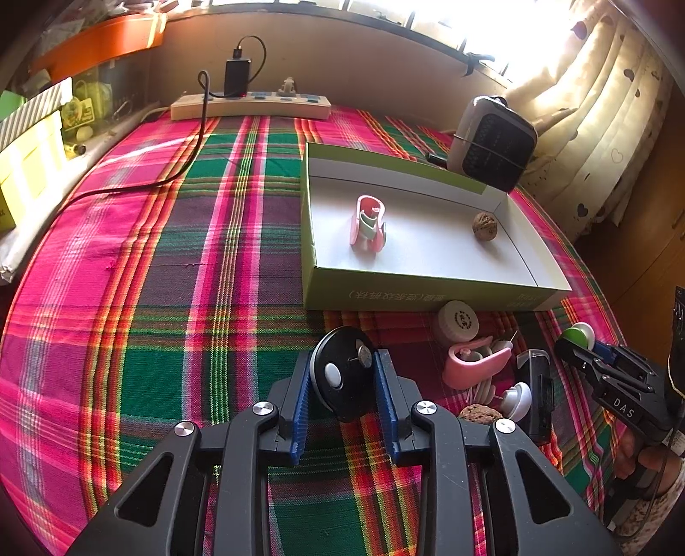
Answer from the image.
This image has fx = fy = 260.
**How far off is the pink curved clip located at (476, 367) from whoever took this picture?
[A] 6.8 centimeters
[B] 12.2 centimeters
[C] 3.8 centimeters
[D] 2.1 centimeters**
B

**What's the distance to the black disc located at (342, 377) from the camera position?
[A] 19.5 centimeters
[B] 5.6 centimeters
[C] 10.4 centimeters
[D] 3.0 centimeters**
C

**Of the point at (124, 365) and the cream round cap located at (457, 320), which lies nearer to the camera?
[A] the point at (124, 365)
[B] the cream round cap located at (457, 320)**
A

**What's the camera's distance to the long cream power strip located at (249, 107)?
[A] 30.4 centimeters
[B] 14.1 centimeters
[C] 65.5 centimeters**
A

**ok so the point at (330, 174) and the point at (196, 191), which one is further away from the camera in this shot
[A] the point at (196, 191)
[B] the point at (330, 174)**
B

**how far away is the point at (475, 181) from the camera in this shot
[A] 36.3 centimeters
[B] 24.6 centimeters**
B

